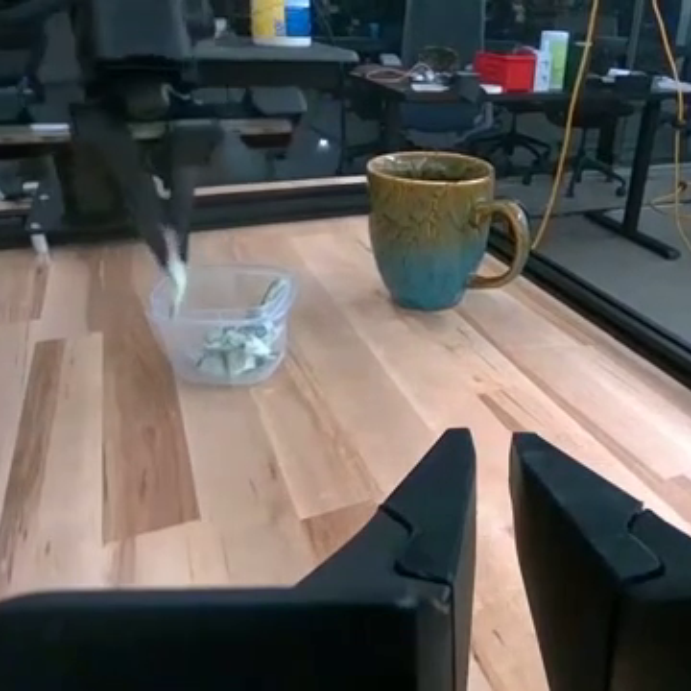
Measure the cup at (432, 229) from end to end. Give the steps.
Actual span ≈ 12.2 cm
Opposite edges: (372, 237), (526, 218)
Span in the image = sqrt((526 - 372)^2 + (237 - 218)^2) = 155 px
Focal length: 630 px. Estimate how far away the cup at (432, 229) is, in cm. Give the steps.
Distance from the camera = focal length * actual span / span in the image = 630 * 12.2 / 155 = 49.6 cm
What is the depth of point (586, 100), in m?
2.926
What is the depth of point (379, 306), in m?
0.533
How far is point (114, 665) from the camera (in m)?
0.036
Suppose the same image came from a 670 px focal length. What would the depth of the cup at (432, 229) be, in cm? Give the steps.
Distance from the camera = focal length * actual span / span in the image = 670 * 12.2 / 155 = 52.7 cm
